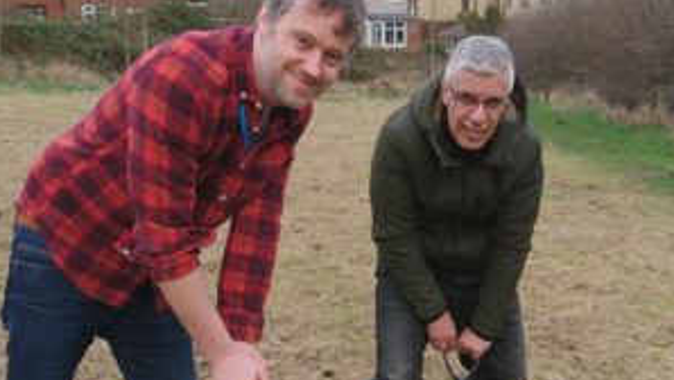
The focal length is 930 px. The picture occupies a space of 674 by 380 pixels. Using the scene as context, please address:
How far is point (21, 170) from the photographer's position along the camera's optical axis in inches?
447

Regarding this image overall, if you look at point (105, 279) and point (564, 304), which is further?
point (564, 304)

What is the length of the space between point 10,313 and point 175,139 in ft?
2.45

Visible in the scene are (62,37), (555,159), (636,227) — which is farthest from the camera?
(62,37)

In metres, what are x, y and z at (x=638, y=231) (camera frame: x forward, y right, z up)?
(8.99, 2.97, -0.41)

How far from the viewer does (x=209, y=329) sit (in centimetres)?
233

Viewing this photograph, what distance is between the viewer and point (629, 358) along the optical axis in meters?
5.42

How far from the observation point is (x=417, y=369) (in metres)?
3.35

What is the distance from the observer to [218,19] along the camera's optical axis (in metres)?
34.4

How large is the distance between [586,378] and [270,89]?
3.43 metres

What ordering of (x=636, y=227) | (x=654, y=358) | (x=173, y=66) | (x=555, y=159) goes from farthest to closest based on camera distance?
(x=555, y=159) → (x=636, y=227) → (x=654, y=358) → (x=173, y=66)

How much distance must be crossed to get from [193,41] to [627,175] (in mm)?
11120

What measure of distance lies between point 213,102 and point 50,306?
2.38 feet

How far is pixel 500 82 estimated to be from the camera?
9.86ft

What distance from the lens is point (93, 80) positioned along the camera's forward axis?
1054 inches

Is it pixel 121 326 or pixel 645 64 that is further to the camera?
pixel 645 64

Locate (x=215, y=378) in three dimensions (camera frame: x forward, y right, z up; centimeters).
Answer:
(238, -31, -49)

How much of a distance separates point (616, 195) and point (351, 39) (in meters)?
9.34

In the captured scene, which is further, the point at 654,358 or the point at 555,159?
the point at 555,159

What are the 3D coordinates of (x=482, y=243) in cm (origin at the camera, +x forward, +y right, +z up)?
(346, 55, -20)

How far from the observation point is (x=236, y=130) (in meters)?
2.40

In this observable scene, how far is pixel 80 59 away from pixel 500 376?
27.9 m

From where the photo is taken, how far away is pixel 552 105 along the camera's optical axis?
2364cm
